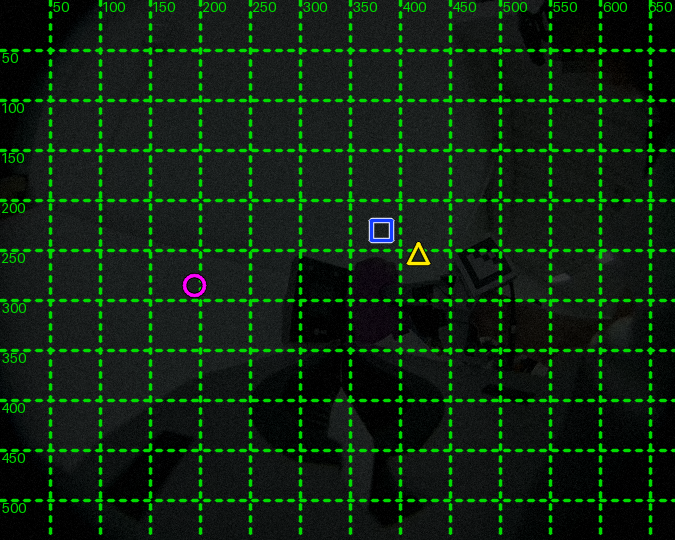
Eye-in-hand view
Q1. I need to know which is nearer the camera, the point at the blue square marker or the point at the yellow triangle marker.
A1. The point at the blue square marker

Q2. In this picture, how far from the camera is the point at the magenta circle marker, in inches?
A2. 9 in

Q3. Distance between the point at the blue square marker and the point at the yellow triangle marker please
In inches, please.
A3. 18 in

